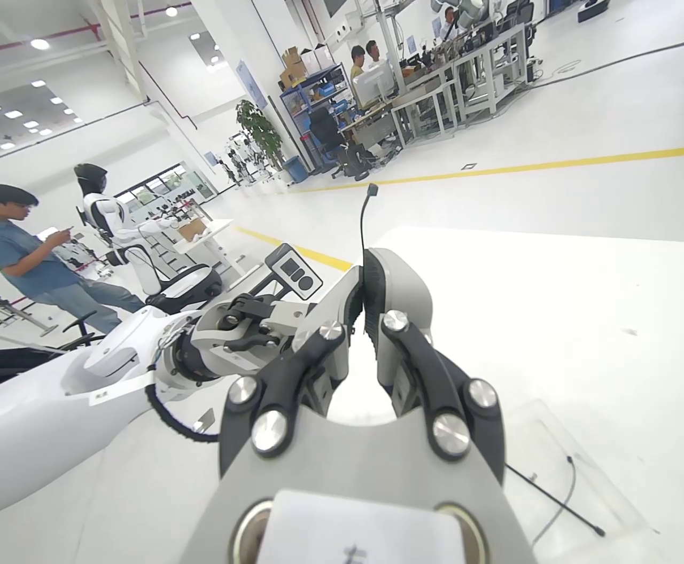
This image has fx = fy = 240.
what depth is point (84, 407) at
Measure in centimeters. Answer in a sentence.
The distance between the lens and point (84, 407) is 19.2 cm.
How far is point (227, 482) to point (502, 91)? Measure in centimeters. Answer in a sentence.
The real-world distance between point (227, 482) and point (502, 91) is approximately 445.6 cm.
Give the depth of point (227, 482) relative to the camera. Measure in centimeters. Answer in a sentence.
The range from the camera to point (227, 482) is 4.8 cm.
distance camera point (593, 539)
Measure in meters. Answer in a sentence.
Point (593, 539) appears at a camera distance of 0.187 m.
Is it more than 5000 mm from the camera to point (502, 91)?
no
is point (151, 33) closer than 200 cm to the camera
no
